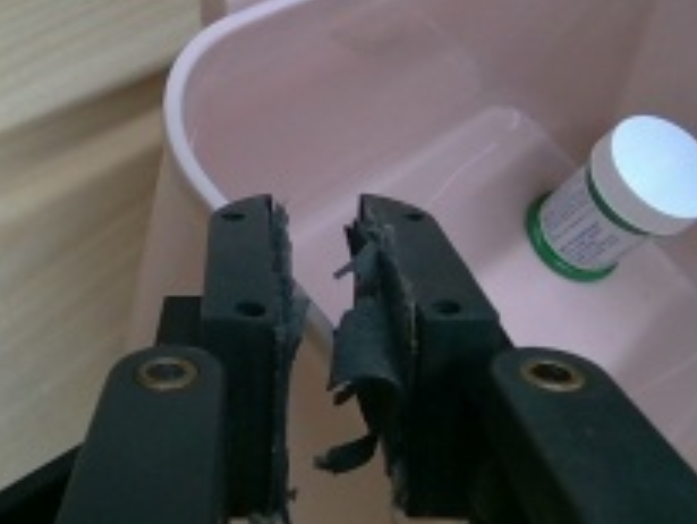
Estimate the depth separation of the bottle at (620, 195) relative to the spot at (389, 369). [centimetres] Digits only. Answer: 16.1
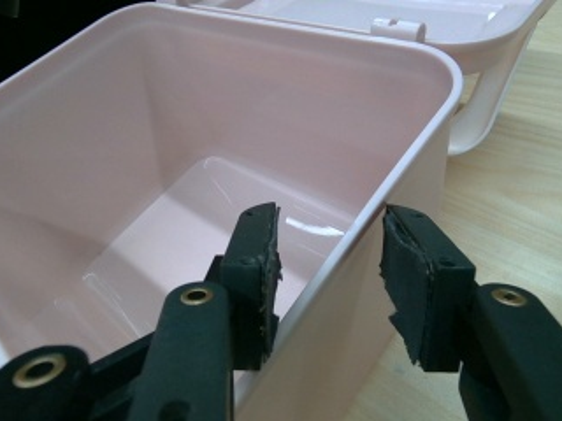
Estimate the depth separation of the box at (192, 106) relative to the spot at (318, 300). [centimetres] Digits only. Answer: 19.2
